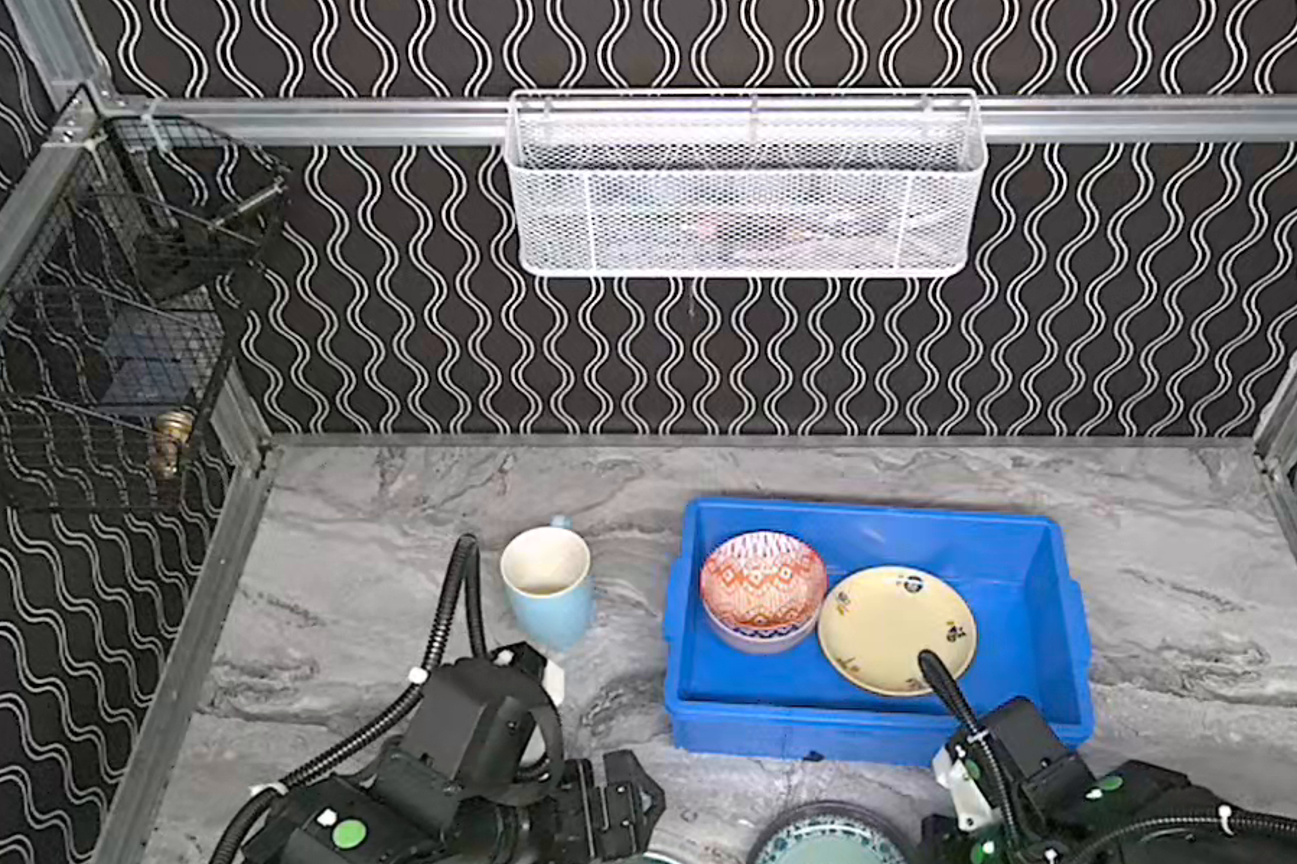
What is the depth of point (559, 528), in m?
1.015
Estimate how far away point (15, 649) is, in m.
0.854
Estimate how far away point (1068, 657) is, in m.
0.940
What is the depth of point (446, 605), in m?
0.591
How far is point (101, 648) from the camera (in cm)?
97.7
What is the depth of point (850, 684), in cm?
100.5
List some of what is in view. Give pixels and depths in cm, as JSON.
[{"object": "orange patterned ceramic bowl", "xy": [756, 583], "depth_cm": 104.6}, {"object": "lavender ceramic bowl", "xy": [745, 641], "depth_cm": 97.8}, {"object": "black wire basket", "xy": [110, 346], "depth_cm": 92.5}, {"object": "white wire mesh basket", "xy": [736, 166], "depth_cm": 60.5}]
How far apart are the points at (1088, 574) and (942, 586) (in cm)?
16.7
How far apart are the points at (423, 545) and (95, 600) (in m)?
0.304
